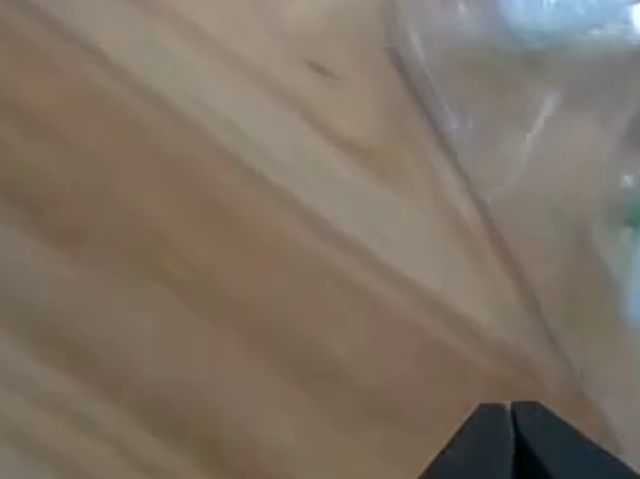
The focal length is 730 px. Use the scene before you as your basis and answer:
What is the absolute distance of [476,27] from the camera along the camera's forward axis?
149 mm

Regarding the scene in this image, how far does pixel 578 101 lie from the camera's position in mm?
150

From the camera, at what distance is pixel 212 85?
0.13 metres

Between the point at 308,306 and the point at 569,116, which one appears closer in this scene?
the point at 308,306

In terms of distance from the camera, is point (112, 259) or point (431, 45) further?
point (431, 45)

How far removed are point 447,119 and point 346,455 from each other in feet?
0.22

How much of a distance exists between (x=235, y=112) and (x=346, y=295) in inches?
1.46

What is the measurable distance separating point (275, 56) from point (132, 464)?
74 mm

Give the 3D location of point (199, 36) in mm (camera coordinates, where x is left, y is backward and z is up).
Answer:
(20, -134, 35)

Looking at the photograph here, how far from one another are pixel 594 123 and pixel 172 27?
8.5 cm

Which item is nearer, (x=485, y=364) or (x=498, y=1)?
(x=485, y=364)

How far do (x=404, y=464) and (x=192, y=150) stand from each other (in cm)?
6.4

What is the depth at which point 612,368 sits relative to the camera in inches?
5.32

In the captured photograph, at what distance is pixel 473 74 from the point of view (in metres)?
0.15

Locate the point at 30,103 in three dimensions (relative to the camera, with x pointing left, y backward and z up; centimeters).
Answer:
(4.4, -12.4, 2.1)

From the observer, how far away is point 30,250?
117 millimetres

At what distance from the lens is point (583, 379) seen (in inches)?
5.26

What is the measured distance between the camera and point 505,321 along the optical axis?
13.3cm

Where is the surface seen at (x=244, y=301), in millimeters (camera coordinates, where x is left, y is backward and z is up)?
(12, -123, -10)

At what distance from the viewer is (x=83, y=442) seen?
0.364ft
